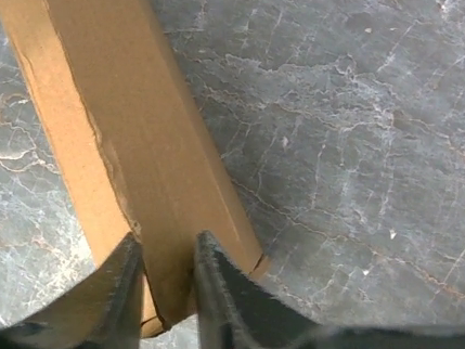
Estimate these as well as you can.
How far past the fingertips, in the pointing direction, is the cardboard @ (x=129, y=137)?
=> Roughly 3.5 centimetres
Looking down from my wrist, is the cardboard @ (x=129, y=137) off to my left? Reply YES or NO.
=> YES
